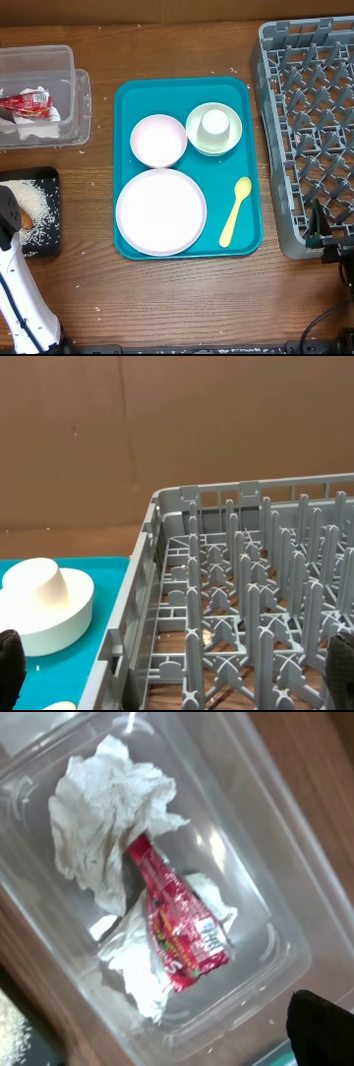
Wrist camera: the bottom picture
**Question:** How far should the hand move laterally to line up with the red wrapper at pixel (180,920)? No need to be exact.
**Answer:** Right by 4 centimetres.

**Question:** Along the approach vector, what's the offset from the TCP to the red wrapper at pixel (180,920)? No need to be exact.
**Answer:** Approx. 16 centimetres.

